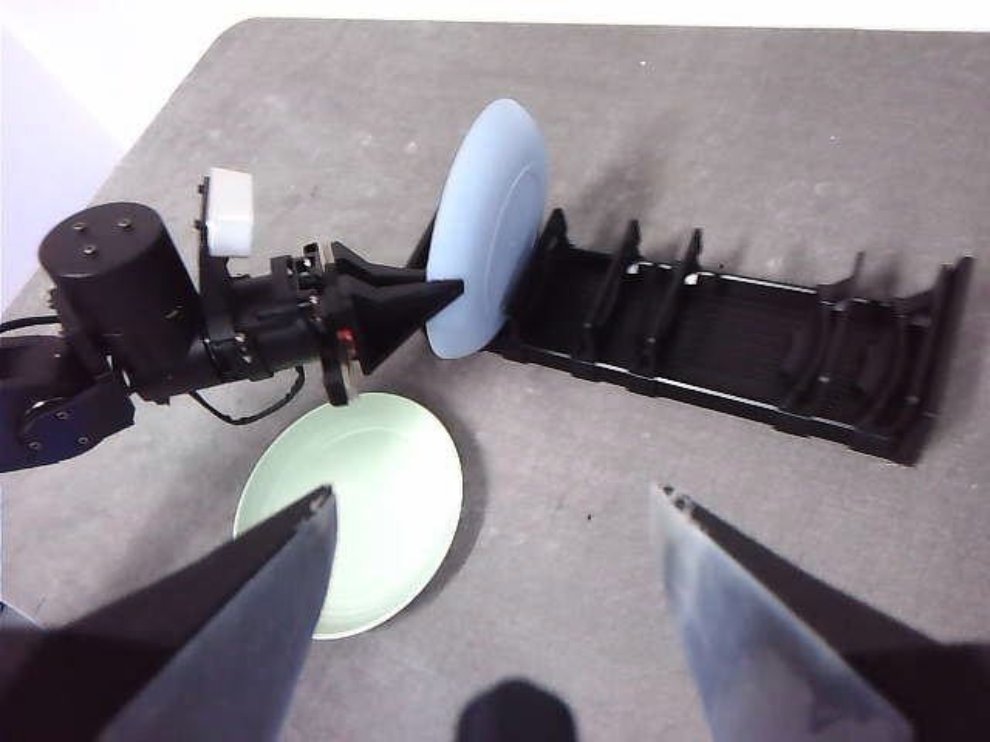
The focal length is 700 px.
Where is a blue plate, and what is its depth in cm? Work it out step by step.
Pixel: (488, 217)
Edges: (441, 358), (524, 110)
Size in the image = sqrt((524 - 441)**2 + (358 - 110)**2) = 262 px
Physical size ~ 19.1 cm
Distance = focal length * physical size / size in the image = 700 * 19.1 / 262 = 51.0 cm
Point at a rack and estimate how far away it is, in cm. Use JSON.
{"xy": [727, 348], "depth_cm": 54.5}
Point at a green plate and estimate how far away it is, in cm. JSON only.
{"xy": [364, 510], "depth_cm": 57.6}
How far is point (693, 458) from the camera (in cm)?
52.0
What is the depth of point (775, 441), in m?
0.508
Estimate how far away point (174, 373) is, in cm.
42.1
